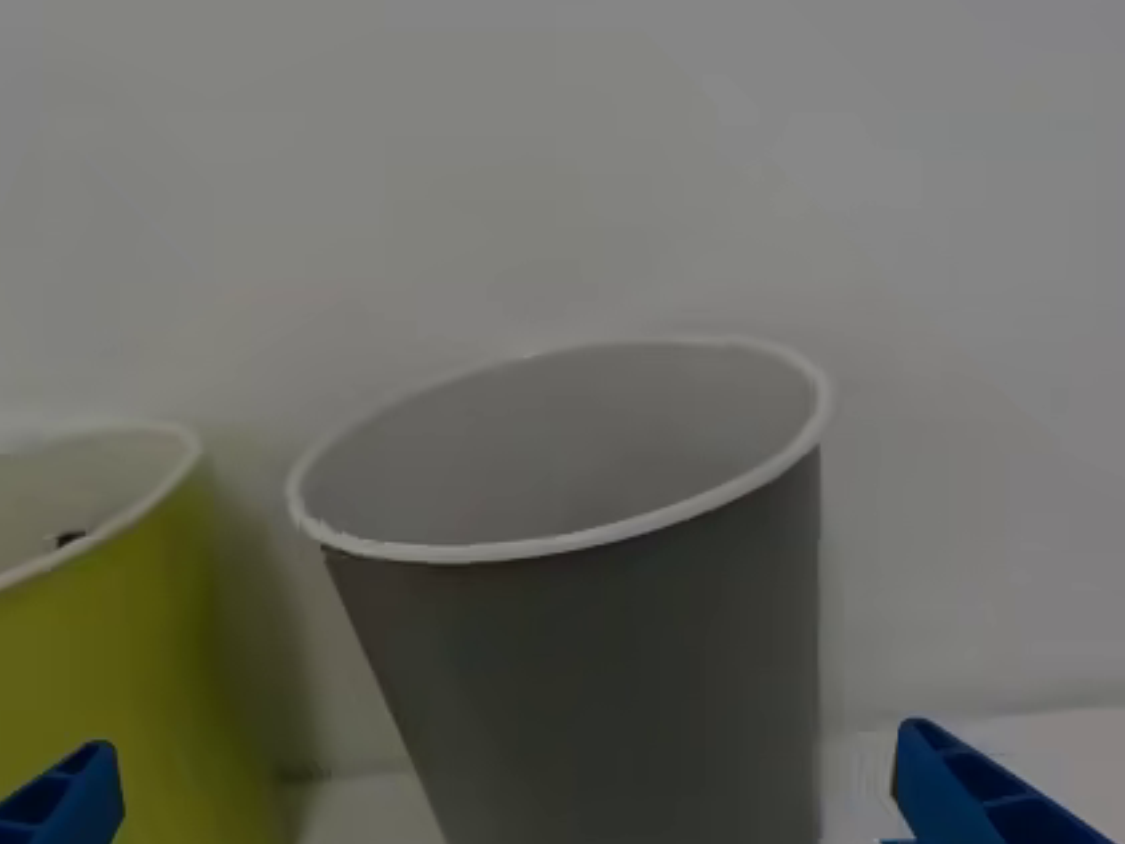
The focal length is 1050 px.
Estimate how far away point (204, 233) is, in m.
0.490
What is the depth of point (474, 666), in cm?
34.5
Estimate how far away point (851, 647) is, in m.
0.545
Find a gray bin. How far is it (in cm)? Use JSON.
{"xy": [599, 634], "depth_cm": 33.1}
